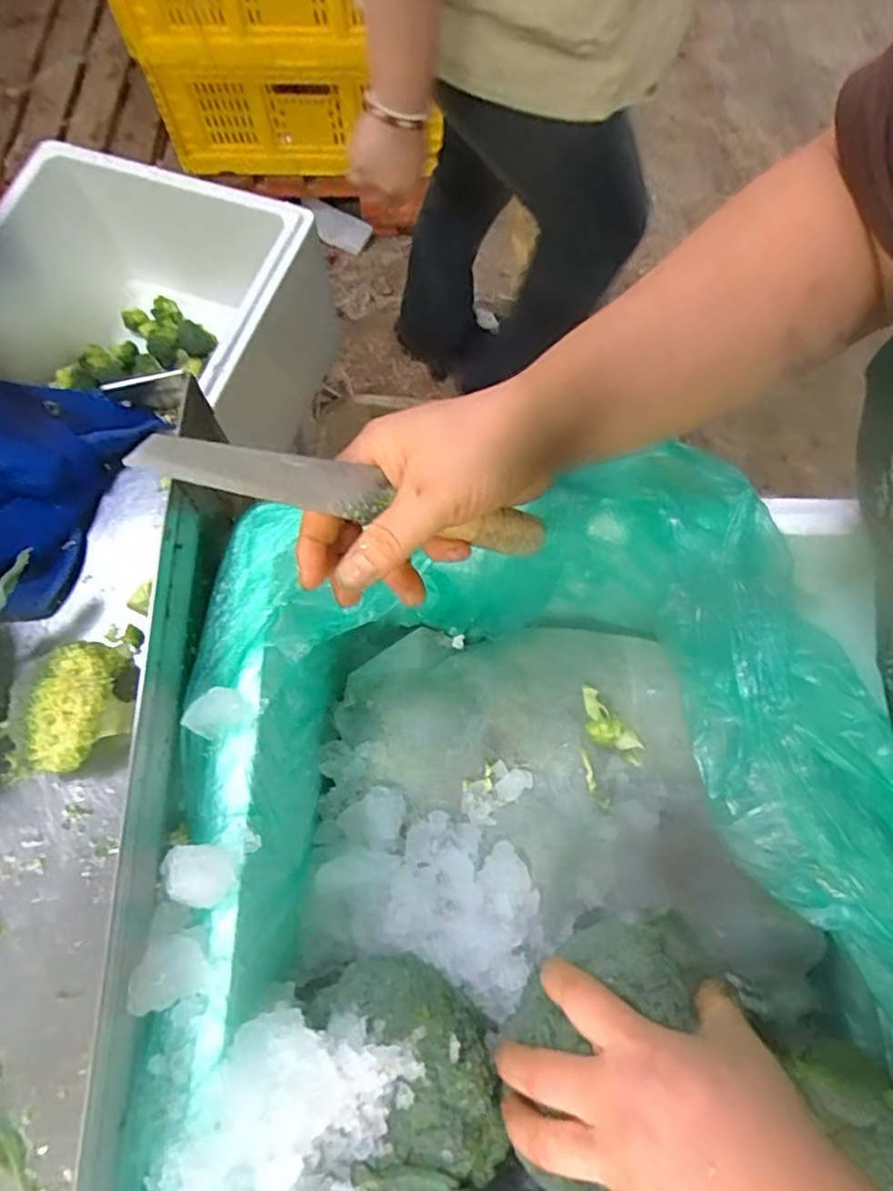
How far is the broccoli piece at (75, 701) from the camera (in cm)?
32.5
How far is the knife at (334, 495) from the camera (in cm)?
29.4
